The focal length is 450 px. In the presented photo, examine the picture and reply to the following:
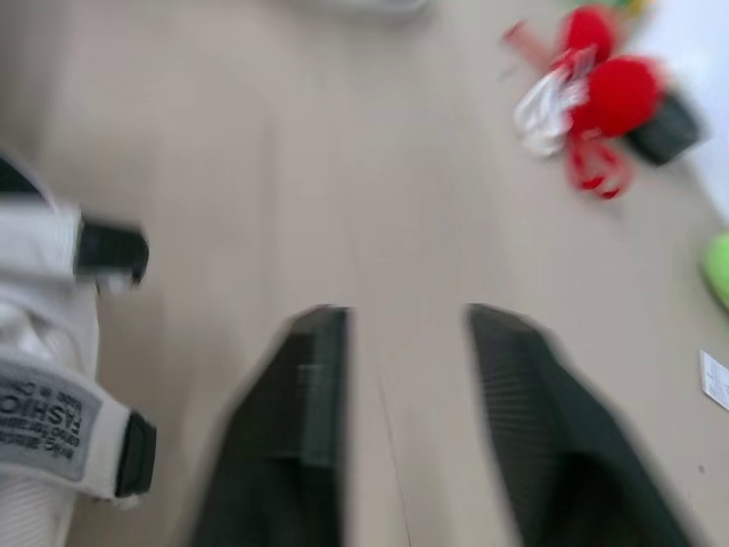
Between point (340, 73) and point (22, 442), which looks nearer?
point (22, 442)

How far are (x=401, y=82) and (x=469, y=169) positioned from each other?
7.9cm

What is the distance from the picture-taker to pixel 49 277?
0.103 m

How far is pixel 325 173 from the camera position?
24.6 cm

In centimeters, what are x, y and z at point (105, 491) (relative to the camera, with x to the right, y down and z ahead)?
(-6.1, 5.0, 10.5)

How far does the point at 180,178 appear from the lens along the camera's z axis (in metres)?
0.205

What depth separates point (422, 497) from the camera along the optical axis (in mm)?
187

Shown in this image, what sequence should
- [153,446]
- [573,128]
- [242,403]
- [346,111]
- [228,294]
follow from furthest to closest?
[573,128] > [346,111] > [228,294] > [153,446] > [242,403]

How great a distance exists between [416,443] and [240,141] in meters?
0.170

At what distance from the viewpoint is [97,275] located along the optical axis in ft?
0.355

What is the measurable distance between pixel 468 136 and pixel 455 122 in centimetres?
1.4

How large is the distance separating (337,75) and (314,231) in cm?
12.4

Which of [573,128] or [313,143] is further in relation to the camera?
[573,128]

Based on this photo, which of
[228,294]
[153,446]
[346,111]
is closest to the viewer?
[153,446]

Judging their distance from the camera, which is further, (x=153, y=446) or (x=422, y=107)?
(x=422, y=107)

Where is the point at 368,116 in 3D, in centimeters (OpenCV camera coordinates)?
(0.3, -10.1, 28.3)

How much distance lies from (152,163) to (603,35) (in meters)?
0.420

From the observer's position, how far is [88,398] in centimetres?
9.9

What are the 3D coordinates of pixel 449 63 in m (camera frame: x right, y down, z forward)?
(0.067, -0.169, 0.352)

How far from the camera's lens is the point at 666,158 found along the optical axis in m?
0.443

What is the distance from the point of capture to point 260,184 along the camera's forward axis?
8.82 inches

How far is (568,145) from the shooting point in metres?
0.372

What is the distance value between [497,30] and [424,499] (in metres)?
0.399
